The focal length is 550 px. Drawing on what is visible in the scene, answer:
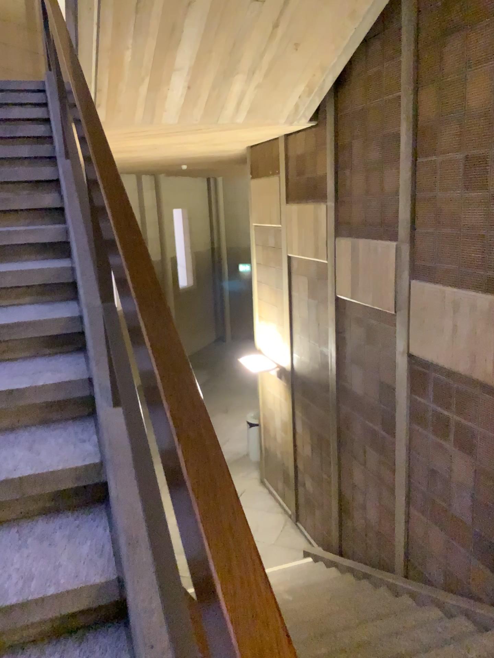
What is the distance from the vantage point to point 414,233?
13.7 ft

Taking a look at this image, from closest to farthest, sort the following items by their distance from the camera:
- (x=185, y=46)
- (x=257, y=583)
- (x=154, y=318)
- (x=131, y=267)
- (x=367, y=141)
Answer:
(x=257, y=583) → (x=154, y=318) → (x=131, y=267) → (x=185, y=46) → (x=367, y=141)

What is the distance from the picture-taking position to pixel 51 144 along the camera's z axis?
3393mm

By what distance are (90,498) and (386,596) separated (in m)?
3.80

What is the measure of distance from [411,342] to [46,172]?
2920 millimetres

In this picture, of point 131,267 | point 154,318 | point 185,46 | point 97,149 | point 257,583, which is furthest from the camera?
point 185,46

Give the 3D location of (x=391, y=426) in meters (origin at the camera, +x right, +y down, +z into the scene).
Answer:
(1.28, 0.93, 4.84)

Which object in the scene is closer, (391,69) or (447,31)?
(447,31)

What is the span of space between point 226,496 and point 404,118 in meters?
4.09

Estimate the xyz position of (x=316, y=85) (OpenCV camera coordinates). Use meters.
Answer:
(0.62, -2.07, 4.80)

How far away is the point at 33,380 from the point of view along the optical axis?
1.87m

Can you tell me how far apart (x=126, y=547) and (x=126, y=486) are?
0.15 metres

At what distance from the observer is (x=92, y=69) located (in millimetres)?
4109

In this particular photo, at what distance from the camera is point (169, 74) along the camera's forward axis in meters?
4.30

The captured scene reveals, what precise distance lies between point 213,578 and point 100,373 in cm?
126

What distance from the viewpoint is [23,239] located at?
262 centimetres

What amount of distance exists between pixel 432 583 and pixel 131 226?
14.6ft

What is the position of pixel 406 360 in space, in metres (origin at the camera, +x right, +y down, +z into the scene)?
(1.31, 0.31, 4.48)

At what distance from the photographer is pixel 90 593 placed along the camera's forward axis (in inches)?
54.2

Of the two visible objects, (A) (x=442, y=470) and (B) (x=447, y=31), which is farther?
(A) (x=442, y=470)

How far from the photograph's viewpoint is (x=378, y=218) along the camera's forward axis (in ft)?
15.1

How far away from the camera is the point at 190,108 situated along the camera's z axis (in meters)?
4.81

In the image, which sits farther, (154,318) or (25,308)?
(25,308)
